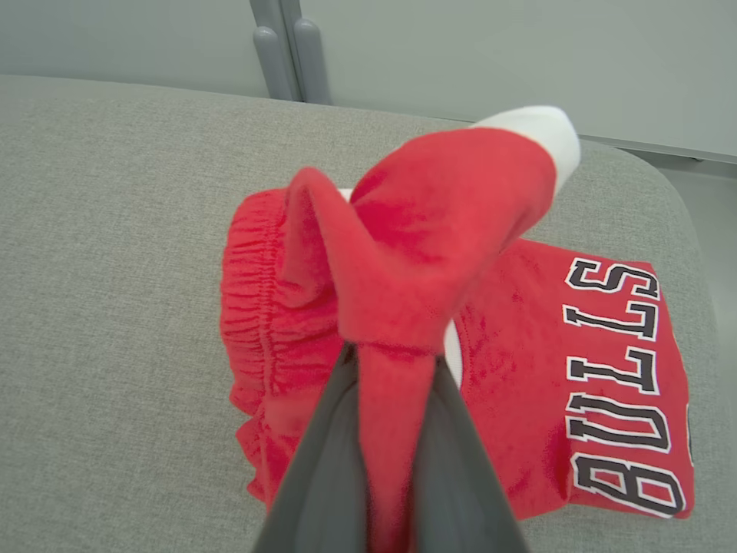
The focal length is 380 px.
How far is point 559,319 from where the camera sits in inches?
8.42

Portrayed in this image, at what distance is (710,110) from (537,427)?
27.71 inches

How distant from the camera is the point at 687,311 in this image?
0.257 m

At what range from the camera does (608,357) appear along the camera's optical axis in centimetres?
20.7

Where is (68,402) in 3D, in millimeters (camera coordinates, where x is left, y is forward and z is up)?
(175, 216, -73)

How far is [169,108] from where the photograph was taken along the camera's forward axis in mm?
320

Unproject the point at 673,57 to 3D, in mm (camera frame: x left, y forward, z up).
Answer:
(-439, 511, 315)

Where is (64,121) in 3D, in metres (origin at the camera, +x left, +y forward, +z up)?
(0.255, 0.309, 0.130)

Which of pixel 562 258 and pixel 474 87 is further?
pixel 474 87

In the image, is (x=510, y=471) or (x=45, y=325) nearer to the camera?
(x=510, y=471)

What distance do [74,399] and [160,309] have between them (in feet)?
0.225

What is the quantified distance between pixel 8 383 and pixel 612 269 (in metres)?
0.378

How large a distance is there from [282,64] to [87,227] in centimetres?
44.4

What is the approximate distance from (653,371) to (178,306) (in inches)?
11.28

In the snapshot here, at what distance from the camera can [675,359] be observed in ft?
0.700

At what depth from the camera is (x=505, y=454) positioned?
0.624 feet

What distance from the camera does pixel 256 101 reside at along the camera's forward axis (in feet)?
1.071

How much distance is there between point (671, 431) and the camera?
19.4 centimetres

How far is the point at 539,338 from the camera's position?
20.7 cm

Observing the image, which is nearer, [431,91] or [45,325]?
[45,325]

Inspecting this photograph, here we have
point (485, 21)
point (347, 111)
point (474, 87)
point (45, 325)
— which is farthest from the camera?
point (474, 87)

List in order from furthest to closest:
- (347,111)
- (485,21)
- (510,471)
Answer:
1. (485,21)
2. (347,111)
3. (510,471)

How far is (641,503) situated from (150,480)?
0.257m
